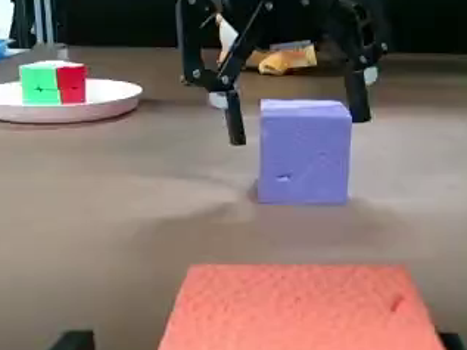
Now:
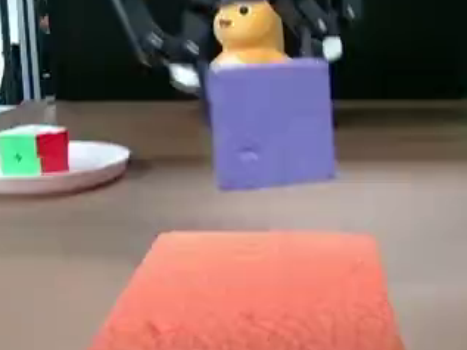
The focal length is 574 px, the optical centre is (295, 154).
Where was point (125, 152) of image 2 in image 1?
[138, 90]
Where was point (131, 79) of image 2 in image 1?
[137, 24]
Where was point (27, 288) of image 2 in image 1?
[55, 193]
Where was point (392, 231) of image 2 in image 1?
[381, 160]
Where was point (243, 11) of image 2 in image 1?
out of view
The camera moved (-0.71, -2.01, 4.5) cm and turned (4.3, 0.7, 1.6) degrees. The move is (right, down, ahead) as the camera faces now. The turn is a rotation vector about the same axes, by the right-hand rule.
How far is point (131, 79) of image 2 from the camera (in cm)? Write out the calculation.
Match in image 1: (137, 24)
Lens distortion: small
With the camera's turn undone = (137, 24) rotated by (-4.3, -0.7, -1.6) degrees = (129, 73)
Parallax in y = 73 - 79 = -6 px, too small to triangulate
Depth by eye ≈ 143.7 cm
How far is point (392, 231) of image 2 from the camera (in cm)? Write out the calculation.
Match in image 1: (381, 160)
Lens distortion: small
With the camera's turn undone = (381, 160) rotated by (-4.3, -0.7, -1.6) degrees = (375, 201)
Parallax in y = 201 - 231 = -30 px
Pixels from centre = 201 - 154 = 47 px
Depth = (focal length × move down - pixels from centre × move ahead) / parallax = (574 × (-2.01) - 47 × 4.5) / (-30) = (-1153.74 - 211.5) / (-30) = -1365.24 / (-30) = 45.5 cm
